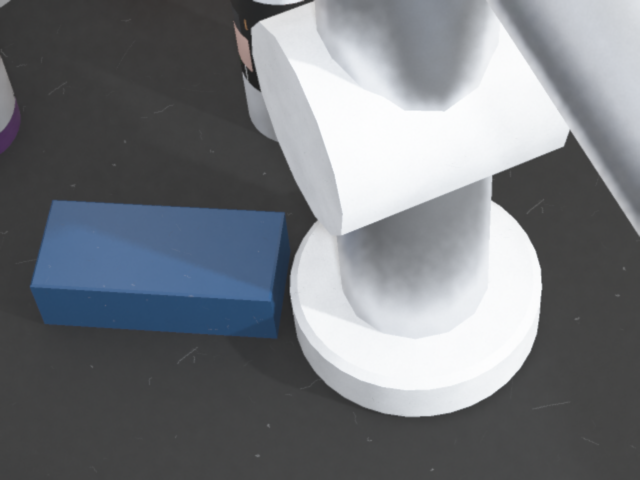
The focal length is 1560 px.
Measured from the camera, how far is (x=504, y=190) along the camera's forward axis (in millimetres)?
860

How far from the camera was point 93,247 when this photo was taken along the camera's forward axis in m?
0.810

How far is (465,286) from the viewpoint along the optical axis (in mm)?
747

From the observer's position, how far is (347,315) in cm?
77.9

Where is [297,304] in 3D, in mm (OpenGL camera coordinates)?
(-11, -33, -787)

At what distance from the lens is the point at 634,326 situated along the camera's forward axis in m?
0.805

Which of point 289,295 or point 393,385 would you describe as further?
point 289,295

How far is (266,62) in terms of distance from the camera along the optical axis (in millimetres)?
665

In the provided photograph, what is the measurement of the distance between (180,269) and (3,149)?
165 millimetres

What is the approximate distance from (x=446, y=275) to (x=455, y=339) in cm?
5.2

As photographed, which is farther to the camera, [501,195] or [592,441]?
[501,195]

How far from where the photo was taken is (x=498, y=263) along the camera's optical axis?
79.1 centimetres

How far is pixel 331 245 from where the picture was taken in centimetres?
80.4

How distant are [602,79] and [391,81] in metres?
0.198

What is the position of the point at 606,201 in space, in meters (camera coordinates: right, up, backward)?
(0.156, 0.021, -0.851)

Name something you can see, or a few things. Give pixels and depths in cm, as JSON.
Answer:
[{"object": "block", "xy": [162, 268], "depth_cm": 79.9}]

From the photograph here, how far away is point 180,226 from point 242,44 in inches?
4.17

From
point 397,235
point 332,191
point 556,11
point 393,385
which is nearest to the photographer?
point 556,11
